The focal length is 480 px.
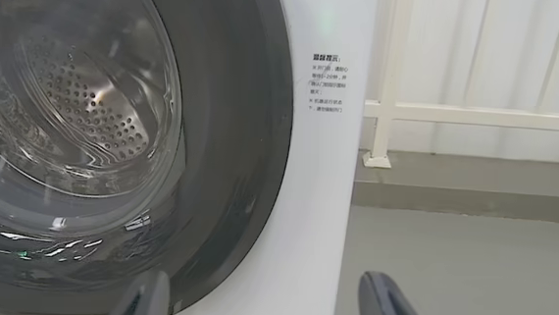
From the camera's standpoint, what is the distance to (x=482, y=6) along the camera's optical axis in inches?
47.59

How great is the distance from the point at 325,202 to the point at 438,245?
0.72 metres

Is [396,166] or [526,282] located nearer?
[526,282]

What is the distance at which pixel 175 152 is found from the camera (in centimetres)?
44.1

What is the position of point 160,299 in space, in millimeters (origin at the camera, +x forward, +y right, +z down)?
(96, -25, 29)

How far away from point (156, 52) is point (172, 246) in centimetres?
17.2

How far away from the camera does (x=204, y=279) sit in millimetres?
426

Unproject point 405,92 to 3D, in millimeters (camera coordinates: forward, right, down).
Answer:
(1297, 318, -162)

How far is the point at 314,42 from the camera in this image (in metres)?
0.39

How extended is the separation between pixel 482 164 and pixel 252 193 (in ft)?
3.67

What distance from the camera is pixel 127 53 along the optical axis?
1.465 ft

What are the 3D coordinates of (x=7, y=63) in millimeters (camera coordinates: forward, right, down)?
(464, -264, -91)

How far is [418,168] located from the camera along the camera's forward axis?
130.7 centimetres

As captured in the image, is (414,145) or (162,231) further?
(414,145)

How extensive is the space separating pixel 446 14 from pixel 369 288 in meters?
1.24

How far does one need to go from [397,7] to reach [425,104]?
10.30 inches

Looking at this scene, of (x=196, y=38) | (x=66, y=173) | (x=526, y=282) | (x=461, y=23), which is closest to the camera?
(x=196, y=38)

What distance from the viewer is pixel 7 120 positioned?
484 millimetres

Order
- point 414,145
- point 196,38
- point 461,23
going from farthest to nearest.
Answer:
point 414,145
point 461,23
point 196,38

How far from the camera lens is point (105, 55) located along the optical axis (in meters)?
0.45

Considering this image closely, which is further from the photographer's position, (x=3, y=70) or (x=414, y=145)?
(x=414, y=145)

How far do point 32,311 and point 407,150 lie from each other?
3.738 ft

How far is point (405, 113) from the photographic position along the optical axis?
4.131ft
